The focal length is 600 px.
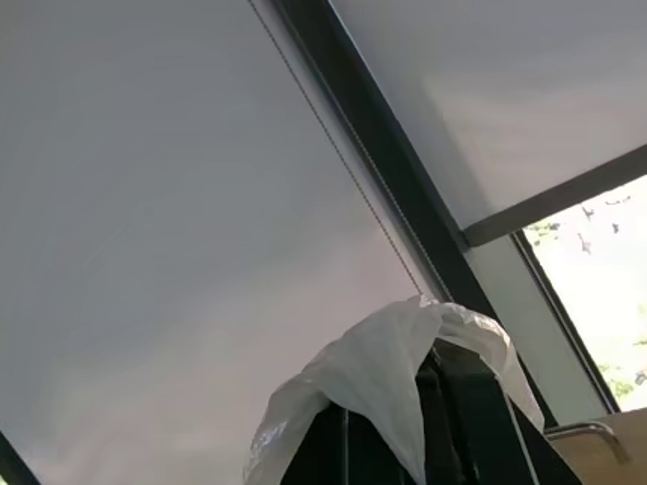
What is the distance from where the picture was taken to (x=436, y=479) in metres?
0.064

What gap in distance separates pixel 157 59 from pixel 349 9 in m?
0.286

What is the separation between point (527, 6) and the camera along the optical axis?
0.644 m

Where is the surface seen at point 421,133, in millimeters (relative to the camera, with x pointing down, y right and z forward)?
(-138, 125, 769)

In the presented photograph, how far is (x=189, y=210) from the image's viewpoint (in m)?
0.912

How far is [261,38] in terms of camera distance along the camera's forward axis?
811 mm

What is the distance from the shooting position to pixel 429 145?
77.0 cm

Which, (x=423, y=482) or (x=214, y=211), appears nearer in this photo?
(x=423, y=482)

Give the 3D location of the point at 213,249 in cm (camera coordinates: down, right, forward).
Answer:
(1.2, -16.8, 91.6)

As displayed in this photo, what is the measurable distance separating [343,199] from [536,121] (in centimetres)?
27.1

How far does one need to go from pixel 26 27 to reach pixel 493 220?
2.432 feet

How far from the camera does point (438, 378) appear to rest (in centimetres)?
7.6

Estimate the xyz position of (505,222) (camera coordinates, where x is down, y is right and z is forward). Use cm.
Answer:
(-2.5, 23.3, 75.8)

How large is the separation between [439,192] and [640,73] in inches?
10.53

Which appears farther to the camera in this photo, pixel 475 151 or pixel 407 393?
pixel 475 151

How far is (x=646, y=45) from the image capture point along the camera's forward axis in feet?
1.928

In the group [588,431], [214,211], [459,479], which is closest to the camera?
[459,479]

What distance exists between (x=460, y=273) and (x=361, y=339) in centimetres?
72.0

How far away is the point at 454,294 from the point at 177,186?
1.442 feet

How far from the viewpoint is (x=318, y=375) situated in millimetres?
79

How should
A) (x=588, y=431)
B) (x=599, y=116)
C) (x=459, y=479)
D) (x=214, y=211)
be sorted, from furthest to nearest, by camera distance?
(x=214, y=211) → (x=599, y=116) → (x=588, y=431) → (x=459, y=479)

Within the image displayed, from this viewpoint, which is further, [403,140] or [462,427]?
[403,140]

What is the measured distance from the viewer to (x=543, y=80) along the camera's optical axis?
667 millimetres
